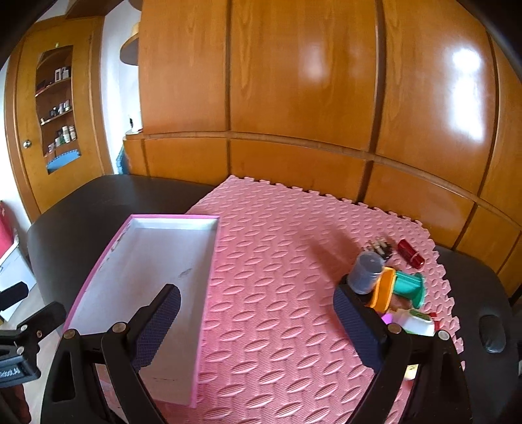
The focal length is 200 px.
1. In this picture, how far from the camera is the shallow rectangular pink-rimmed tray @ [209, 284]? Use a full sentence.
From the lens, the shallow rectangular pink-rimmed tray @ [209, 284] is about 23.4 cm away.
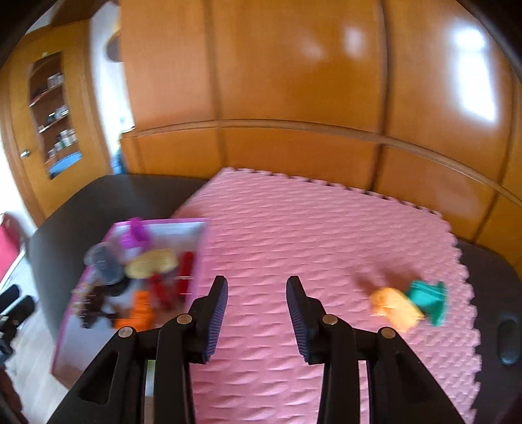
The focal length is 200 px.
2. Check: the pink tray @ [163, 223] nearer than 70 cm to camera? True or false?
true
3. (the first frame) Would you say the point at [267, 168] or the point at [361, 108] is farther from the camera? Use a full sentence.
Given the point at [267, 168] and the point at [361, 108], the farther one from the lens is the point at [267, 168].
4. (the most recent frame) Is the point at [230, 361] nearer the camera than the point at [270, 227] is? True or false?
true
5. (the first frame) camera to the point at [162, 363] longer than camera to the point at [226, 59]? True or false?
false
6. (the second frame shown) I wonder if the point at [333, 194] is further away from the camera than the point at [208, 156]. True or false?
false
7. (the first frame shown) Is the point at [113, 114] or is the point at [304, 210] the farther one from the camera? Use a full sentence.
Given the point at [113, 114] and the point at [304, 210], the farther one from the lens is the point at [113, 114].
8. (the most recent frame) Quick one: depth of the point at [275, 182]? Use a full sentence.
The camera's distance to the point at [275, 182] comes out to 43.2 cm.
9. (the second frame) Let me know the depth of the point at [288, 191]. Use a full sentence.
Looking through the camera, the point at [288, 191] is about 40.4 cm away.
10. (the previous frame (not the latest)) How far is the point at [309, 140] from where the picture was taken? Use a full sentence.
The point at [309, 140] sits 44.9 cm from the camera.
